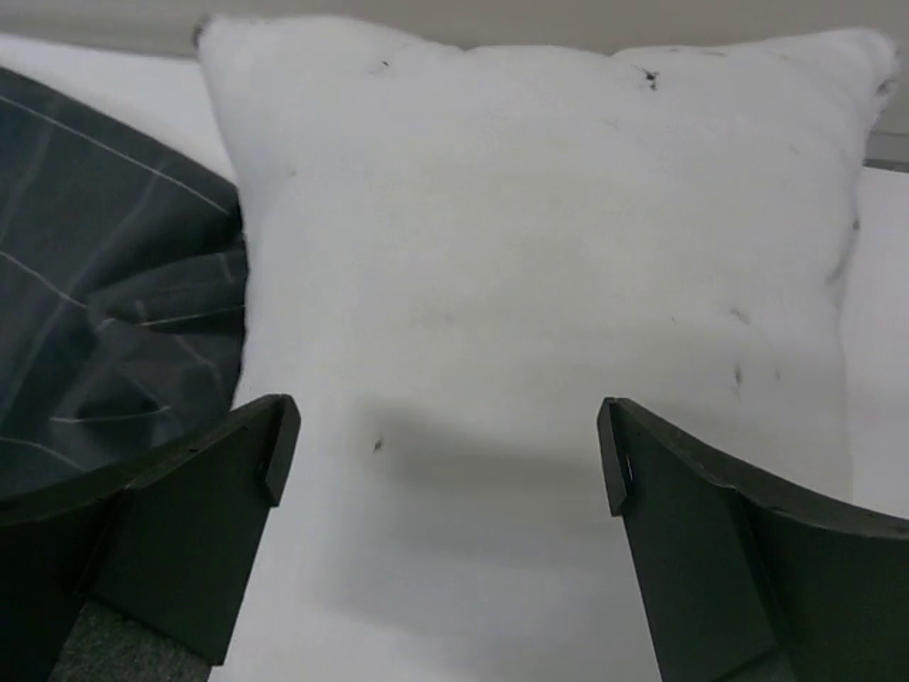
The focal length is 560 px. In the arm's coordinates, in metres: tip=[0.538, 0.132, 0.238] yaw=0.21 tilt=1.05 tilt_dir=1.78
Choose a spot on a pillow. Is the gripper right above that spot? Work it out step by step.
Pillow: pixel (503, 237)
Spot straight below the gripper: (451, 416)
Error right in the picture ≈ 0.019 m
Error up in the picture ≈ 0.069 m
Picture right, in the arm's axes = (cos(yaw), sin(yaw)) = (cos(0.21), sin(0.21)) = (0.978, 0.208)
Picture up, in the arm's axes = (-sin(yaw), cos(yaw)) = (-0.208, 0.978)
Move = error right · picture right + error up · picture up = 0.019 · (0.978, 0.208) + 0.069 · (-0.208, 0.978) = (0.004, 0.071) m
Goal = tip + move = (0.538, 0.132) + (0.004, 0.071) = (0.542, 0.203) m
Distance to move = √(0.004² + 0.071²) = 0.071 m
Lined up (within 0.02 m)? 0.071 ≥ 0.02, so no
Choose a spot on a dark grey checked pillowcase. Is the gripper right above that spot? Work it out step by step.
Dark grey checked pillowcase: pixel (124, 255)
Spot straight below the gripper: (451, 416)
Error right in the picture ≈ -0.207 m
Error up in the picture ≈ 0.101 m
Picture right, in the arm's axes = (cos(yaw), sin(yaw)) = (cos(0.21), sin(0.21)) = (0.978, 0.208)
Picture up, in the arm's axes = (-sin(yaw), cos(yaw)) = (-0.208, 0.978)
Move = error right · picture right + error up · picture up = -0.207 · (0.978, 0.208) + 0.101 · (-0.208, 0.978) = (-0.223, 0.056) m
Goal = tip + move = (0.538, 0.132) + (-0.223, 0.056) = (0.315, 0.188) m
Distance to move = √((-0.223)² + 0.056²) = 0.230 m
Lined up (within 0.02 m)? 0.230 ≥ 0.02, so no
